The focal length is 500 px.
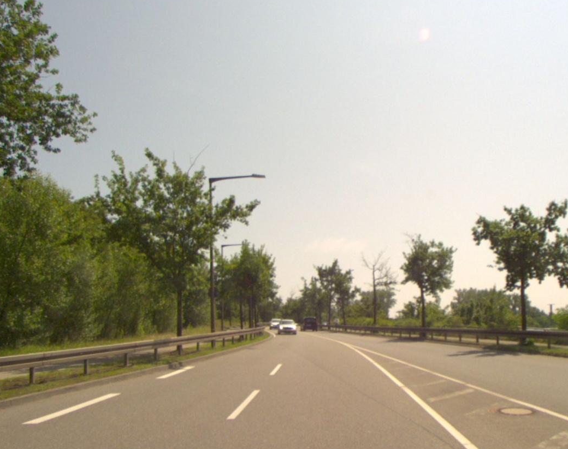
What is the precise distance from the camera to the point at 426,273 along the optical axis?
34.6 metres

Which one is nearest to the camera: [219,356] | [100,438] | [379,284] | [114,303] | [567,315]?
[100,438]

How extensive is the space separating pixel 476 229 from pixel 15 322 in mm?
18818

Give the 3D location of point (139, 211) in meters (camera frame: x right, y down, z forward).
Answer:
(-4.75, -0.33, 17.74)

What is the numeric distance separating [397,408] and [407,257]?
24.9m

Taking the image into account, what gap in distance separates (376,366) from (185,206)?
10.2 meters

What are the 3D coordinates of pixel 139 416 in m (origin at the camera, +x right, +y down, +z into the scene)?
(-2.58, 3.45, 8.77)

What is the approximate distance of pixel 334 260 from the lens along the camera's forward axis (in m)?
67.7

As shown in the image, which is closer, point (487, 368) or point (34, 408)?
point (34, 408)

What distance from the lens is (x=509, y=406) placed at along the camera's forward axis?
8060mm

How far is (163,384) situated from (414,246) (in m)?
22.8

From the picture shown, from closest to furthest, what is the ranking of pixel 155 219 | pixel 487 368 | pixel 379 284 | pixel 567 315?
1. pixel 487 368
2. pixel 155 219
3. pixel 567 315
4. pixel 379 284

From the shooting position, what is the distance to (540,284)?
23075 millimetres

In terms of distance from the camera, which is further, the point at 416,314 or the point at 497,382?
the point at 416,314

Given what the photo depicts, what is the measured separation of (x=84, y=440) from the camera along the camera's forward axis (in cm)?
711

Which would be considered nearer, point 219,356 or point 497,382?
point 497,382

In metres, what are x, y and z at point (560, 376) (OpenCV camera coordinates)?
(7.06, 3.76, 11.53)

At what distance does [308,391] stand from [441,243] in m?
25.0

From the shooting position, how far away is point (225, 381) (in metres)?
13.1

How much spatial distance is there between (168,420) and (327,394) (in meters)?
3.63

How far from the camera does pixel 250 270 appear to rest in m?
31.8

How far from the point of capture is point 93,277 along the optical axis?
77.9 feet

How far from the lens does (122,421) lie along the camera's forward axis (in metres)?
8.37
